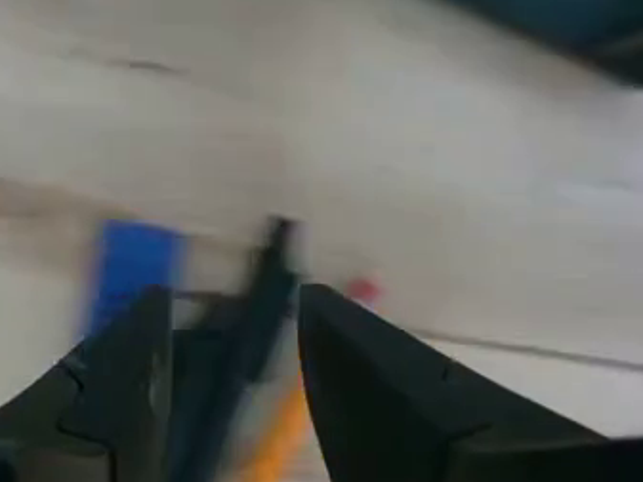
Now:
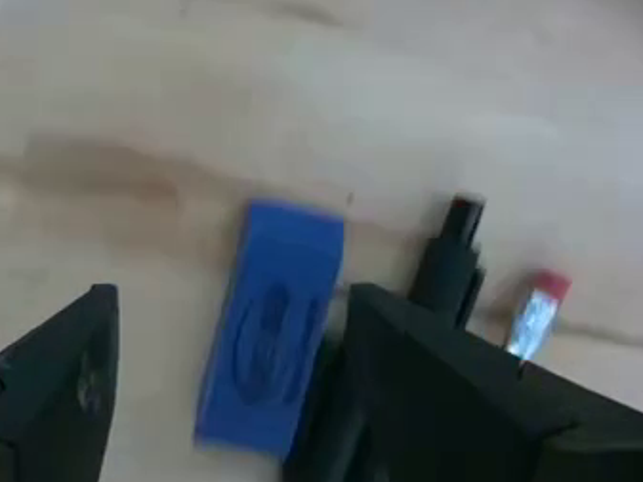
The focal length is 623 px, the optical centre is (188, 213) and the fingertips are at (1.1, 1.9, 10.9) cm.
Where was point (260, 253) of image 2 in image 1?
[118, 262]
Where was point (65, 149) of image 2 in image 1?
out of view
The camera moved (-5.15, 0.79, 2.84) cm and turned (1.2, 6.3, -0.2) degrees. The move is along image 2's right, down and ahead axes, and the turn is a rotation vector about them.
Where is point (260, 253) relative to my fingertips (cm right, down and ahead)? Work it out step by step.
In image 1: (118, 262)
Lens distortion: small
Without the rotation = (118, 262) rotated by (-1.2, -6.3, 0.2) degrees = (47, 276)
Disparity in x = 47 − 260 = -213 px
Pixels from centre = 47 − 188 = -141 px
Depth = (focal length × move right − pixels from centre × move ahead) ÷ disparity = (623 × (-5.15) − (-141) × 2.84) ÷ (-213) = (-3208.45 − (-400.44)) ÷ (-213) = -2808.01 ÷ (-213) = 13.2 cm
Right of the camera = (x − centre x) × depth ÷ focal length = (260 − 188) × 13.2 ÷ 623 = 1.5 cm
Down from the camera = (y − centre y) × depth ÷ focal length = (253 − 213) × 13.2 ÷ 623 = 0.8 cm
From the fingertips = (right, down, depth) − fingertips = (1.5, 0.8, 13.2) − (1.1, 1.9, 10.9) = (0.4, -1.1, 2.3) cm
Between the fingers? no
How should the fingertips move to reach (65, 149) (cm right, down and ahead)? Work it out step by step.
In image 1: out of view, so can't triangulate
Depth ≈ 12.7 cm
Right of the camera = (x − centre x) × depth ÷ focal length = (65 − 188) × 12.7 ÷ 623 = -2.5 cm
Down from the camera = (y − centre y) × depth ÷ focal length = (149 − 213) × 12.7 ÷ 623 = -1.3 cm
From the fingertips = (right, down, depth) − fingertips = (-2.5, -1.3, 12.7) − (1.1, 1.9, 10.9) = (-3.6, -3.2, 1.8) cm
Between the fingers? no
